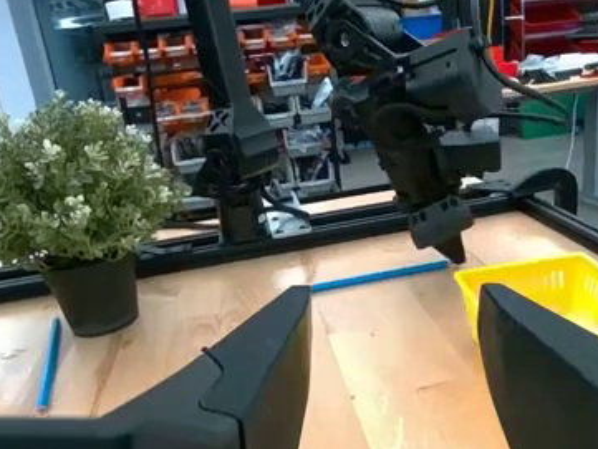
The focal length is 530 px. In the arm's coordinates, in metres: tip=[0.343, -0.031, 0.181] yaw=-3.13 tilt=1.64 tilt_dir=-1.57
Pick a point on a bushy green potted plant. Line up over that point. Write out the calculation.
Bushy green potted plant: at (68, 193)
Going straight down, the gripper lands: below the image
Gap right in the image ~ -0.250 m
Gap up in the image ~ 0.336 m
Image right, in the arm's axes = (cos(yaw), sin(yaw)) = (cos(-3.13), sin(-3.13)) = (-1.000, -0.012)
Image up, in the arm's axes = (-sin(yaw), cos(yaw)) = (0.012, -1.000)
Move = gap right * image right + gap up * image up = -0.250 * (-1.000, -0.012) + 0.336 * (0.012, -1.000) = (0.254, -0.333) m
Target = tip + move = (0.343, -0.031) + (0.254, -0.333) = (0.597, -0.364) m
Length of the move = sqrt(0.254**2 + (-0.333)**2) = 0.419 m
Lined up before moving (within 0.02 m)? 0.419 >= 0.02, so no
